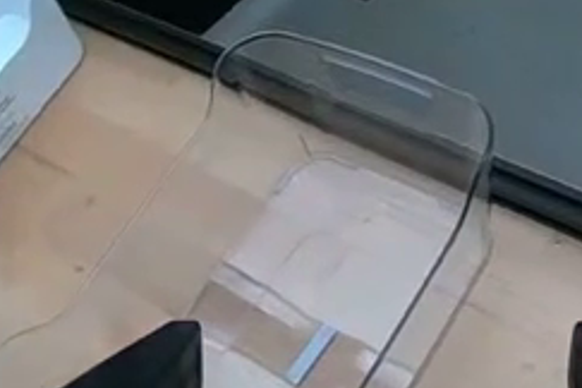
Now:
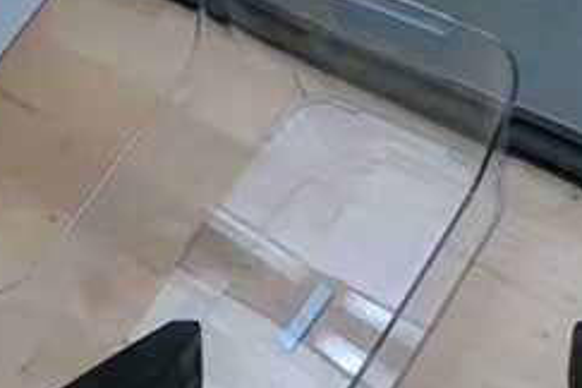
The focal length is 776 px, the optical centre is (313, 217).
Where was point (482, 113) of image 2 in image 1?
[464, 165]
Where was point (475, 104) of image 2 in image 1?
[458, 156]
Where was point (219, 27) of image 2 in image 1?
[231, 93]
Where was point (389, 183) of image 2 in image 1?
[386, 231]
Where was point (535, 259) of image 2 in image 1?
[519, 298]
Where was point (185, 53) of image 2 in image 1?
[200, 117]
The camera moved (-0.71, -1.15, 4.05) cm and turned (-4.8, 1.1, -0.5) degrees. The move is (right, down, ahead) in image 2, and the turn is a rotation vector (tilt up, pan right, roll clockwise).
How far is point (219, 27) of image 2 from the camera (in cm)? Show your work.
Same point in image 1: (231, 93)
Lens distortion: small
Without the rotation = (231, 93) rotated by (4.8, -1.1, 0.5) degrees = (216, 24)
Parallax in x = 216 - 219 = -3 px, too small to triangulate
Depth by eye ~ 51.8 cm
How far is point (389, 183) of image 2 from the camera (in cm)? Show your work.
Same point in image 1: (386, 231)
Lens distortion: small
Without the rotation = (386, 231) rotated by (4.8, -1.1, 0.5) degrees = (371, 167)
Parallax in x = 371 - 389 = -18 px
Pixels from centre = 371 - 313 = 58 px
Depth = (focal length * move right - pixels from centre * move ahead) / parallax = (776 * (-0.71) - 58 * 4.05) / (-18) = (-550.96 - 234.9) / (-18) = -785.86 / (-18) = 43.7 cm
